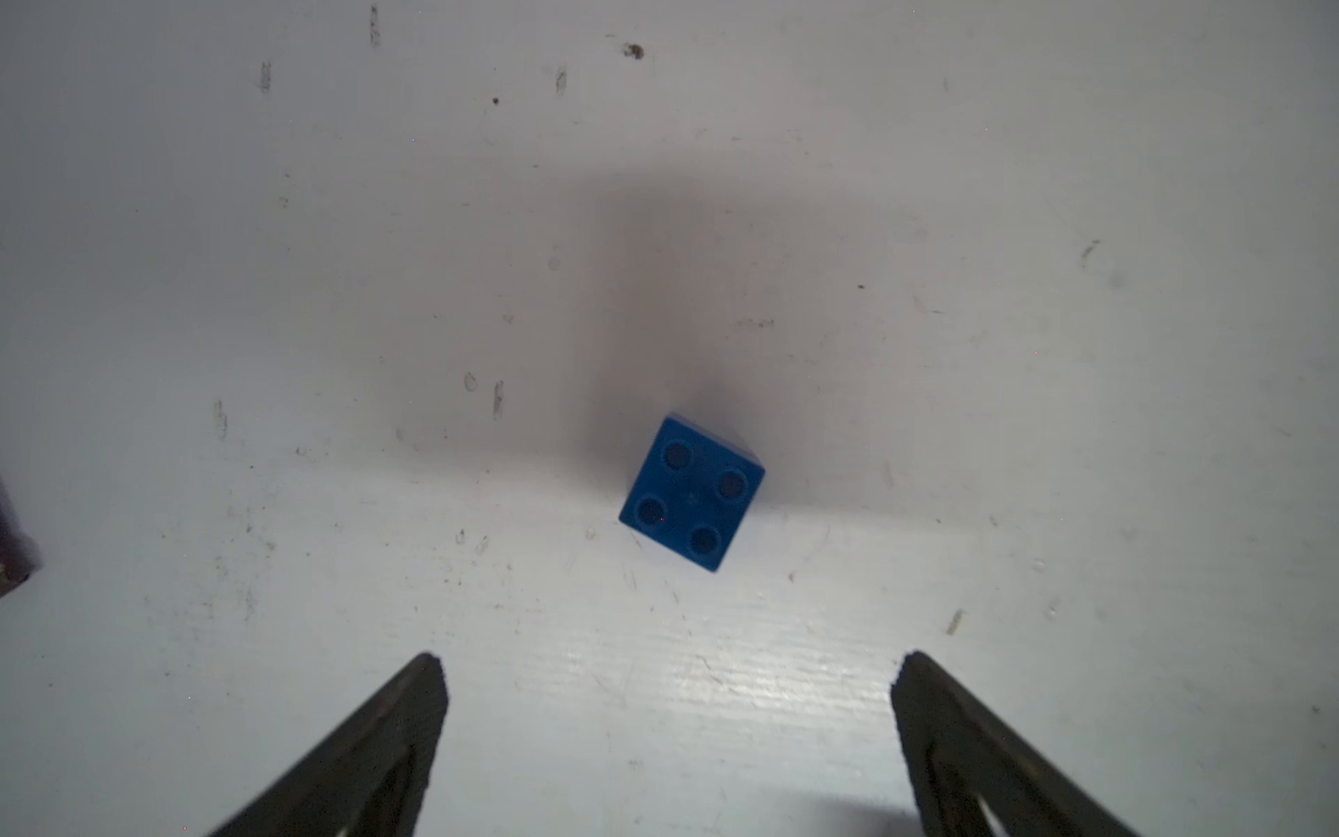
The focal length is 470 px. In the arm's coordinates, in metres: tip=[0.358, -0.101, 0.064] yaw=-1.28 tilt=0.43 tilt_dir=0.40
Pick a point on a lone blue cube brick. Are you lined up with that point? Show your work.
Lone blue cube brick: at (693, 493)
Going straight down, the gripper lands at: (675, 568)
Gap right in the image ≈ 0.006 m
Gap up in the image ≈ 0.026 m
Image right, in the arm's axes = (cos(yaw), sin(yaw)) = (cos(-1.28), sin(-1.28)) = (0.287, -0.958)
Image up, in the arm's axes = (-sin(yaw), cos(yaw)) = (0.958, 0.287)
Move = gap right × image right + gap up × image up = 0.006 × (0.287, -0.958) + 0.026 × (0.958, 0.287) = (0.027, 0.002) m
New position = tip + move = (0.358, -0.101) + (0.027, 0.002) = (0.385, -0.099) m
Distance to move = √(0.027² + 0.002²) = 0.027 m
Lined up (within 0.02 m)? 0.027 ≥ 0.02, so no
